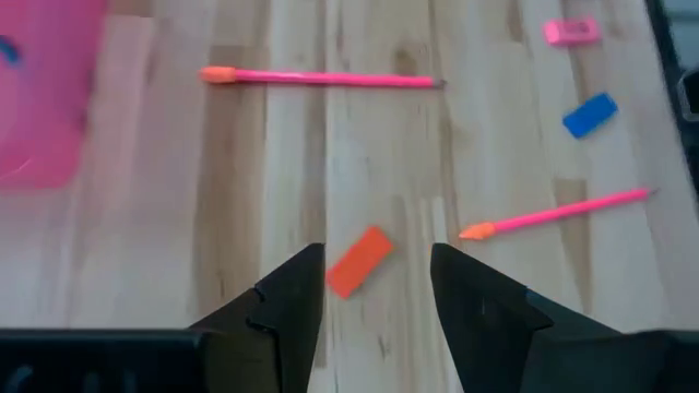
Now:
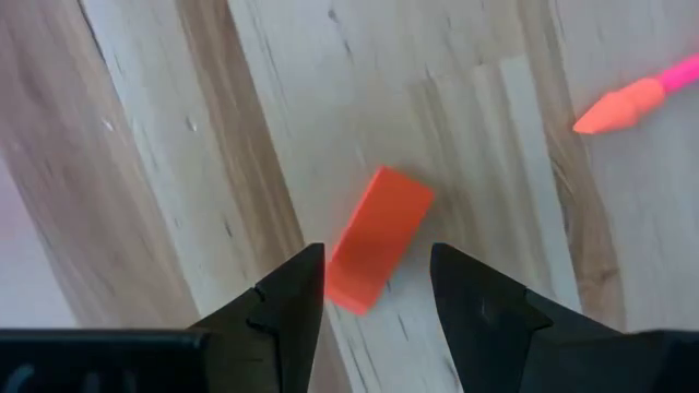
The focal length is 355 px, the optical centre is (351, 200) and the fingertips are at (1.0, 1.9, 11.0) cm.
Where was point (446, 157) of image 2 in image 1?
[401, 232]
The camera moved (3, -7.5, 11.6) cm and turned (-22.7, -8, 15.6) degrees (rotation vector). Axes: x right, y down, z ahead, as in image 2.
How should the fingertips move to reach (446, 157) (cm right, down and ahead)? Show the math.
In image 1: (401, 232)
Lens distortion: small
Corrected for the turn = (401, 232) rotated by (22.7, 8, -15.6) degrees = (444, 64)
Parallax in y = 64 − 157 = -93 px
Pixels from centre = 64 − 200 = -136 px
Depth = (focal length × move down − pixels from centre × move ahead) / parallax = (355 × (-7.5) − (-136) × 11.6) / (-93) = (-2662.5 − (-1577.6)) / (-93) = -1084.9 / (-93) = 11.7 cm
Right of the camera = (x − centre x) × depth / focal length = (446 − 351) × 11.7 / 355 = 3.1 cm
Down from the camera = (y − centre y) × depth / focal length = (157 − 200) × 11.7 / 355 = -1.4 cm
From the fingertips = (right, down, depth) − fingertips = (3.1, -1.4, 11.7) − (1.0, 1.9, 11.0) = (2.1, -3.3, 0.7) cm
Between the fingers? no
